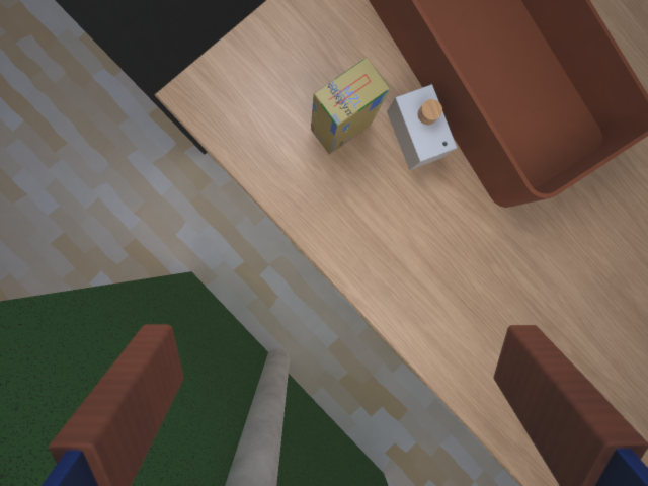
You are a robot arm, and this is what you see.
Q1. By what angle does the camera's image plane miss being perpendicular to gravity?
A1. 5 deg

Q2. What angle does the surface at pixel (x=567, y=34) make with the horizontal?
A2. 90 deg

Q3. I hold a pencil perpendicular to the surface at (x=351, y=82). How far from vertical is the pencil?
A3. 0 deg

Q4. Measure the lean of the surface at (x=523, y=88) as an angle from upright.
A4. 90 deg

